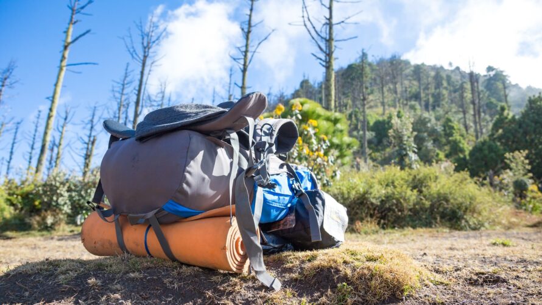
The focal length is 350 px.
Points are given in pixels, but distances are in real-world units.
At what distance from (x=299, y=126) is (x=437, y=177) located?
131 inches

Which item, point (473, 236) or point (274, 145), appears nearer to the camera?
point (274, 145)

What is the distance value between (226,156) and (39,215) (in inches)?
359

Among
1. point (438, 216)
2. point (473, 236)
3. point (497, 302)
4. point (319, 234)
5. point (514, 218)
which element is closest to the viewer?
point (497, 302)

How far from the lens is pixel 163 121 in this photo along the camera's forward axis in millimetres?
2115

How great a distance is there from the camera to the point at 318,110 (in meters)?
10.6

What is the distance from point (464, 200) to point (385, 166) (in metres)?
2.28

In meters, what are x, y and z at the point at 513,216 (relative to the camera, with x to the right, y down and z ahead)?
(5.79, 1.53, 8.30)

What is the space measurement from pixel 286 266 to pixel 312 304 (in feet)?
1.24

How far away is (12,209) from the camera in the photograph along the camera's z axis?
29.1 ft

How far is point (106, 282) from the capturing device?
6.31ft

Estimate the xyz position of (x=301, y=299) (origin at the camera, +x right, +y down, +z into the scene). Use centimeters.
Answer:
(16, 78, 184)

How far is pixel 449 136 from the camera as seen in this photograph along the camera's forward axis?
2591 centimetres

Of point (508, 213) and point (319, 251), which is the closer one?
point (319, 251)

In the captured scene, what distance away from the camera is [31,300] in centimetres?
181

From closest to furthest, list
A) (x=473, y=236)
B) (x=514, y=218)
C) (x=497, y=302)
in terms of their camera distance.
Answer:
(x=497, y=302) → (x=473, y=236) → (x=514, y=218)

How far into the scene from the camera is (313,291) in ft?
6.31

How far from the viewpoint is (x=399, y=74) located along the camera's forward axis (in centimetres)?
5353

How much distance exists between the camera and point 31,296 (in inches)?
73.0

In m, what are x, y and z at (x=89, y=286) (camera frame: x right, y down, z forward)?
(-0.99, 0.72, 1.89)

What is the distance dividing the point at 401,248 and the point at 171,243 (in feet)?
8.54

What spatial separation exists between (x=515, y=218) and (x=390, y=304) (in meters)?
8.00

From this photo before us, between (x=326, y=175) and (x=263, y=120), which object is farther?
(x=326, y=175)
